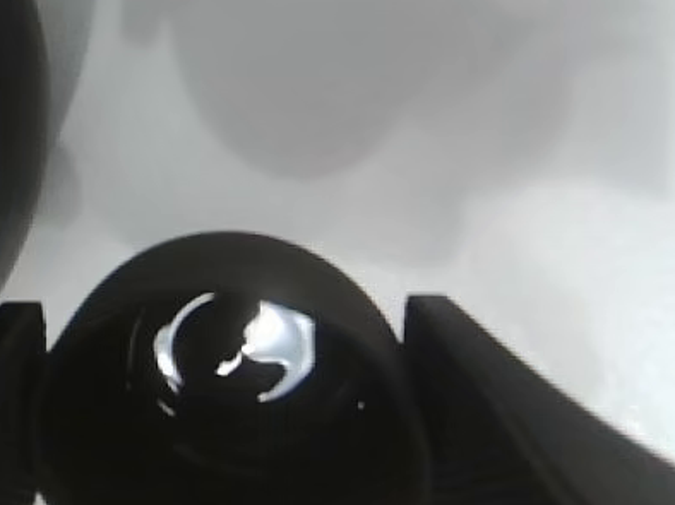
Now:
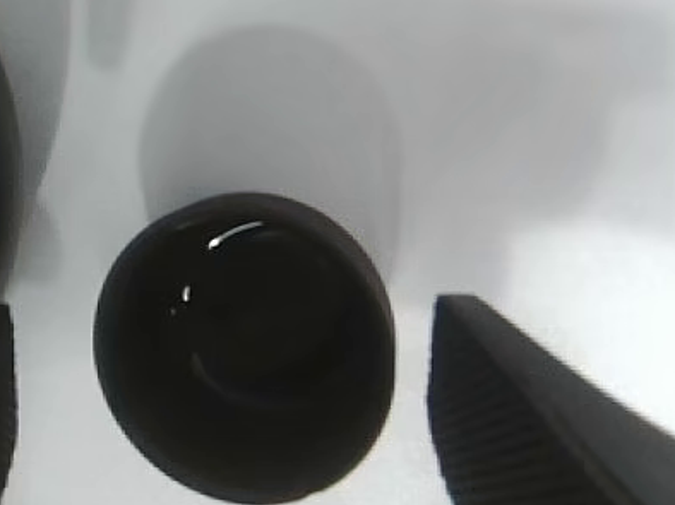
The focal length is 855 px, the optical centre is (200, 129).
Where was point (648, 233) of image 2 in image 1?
[656, 192]
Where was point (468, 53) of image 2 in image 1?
[493, 12]
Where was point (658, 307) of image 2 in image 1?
[662, 263]
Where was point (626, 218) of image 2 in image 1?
[636, 177]
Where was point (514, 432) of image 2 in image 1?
on the gripper
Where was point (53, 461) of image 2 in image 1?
hidden
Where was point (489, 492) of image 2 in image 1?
on the gripper
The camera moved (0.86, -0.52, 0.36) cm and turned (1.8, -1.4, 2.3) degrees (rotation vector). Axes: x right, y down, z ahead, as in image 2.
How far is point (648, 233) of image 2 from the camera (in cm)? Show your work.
Same point in image 1: (656, 192)
Lens distortion: small
With the camera's turn undone = (656, 192) rotated by (-1.8, 1.4, -2.3) degrees = (687, 201)
Shift in x = 687 - 648 = 39 px
Pixels from centre = 687 - 200 = 487 px
Depth = (focal length · move right - pixels from centre · move ahead) / shift = (855 · 0.86 - 487 · 0.36) / 39 = (735.3 - 175.32) / 39 = 559.98 / 39 = 14.4 cm
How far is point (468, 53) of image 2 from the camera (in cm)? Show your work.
Same point in image 1: (493, 12)
Lens distortion: small
With the camera's turn undone = (493, 12) rotated by (-1.8, 1.4, -2.3) degrees = (511, 26)
Shift in x = 511 - 468 = 43 px
Pixels from centre = 511 - 200 = 311 px
Depth = (focal length · move right - pixels from centre · move ahead) / shift = (855 · 0.86 - 311 · 0.36) / 43 = (735.3 - 111.96) / 43 = 623.34 / 43 = 14.5 cm
